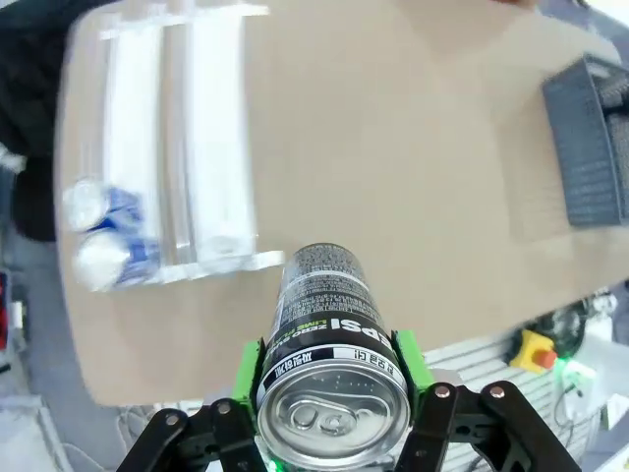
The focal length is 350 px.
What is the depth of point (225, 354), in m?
0.426
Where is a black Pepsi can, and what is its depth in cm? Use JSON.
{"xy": [324, 306], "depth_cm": 13.6}
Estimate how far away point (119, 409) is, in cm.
121.2
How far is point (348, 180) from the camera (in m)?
0.454
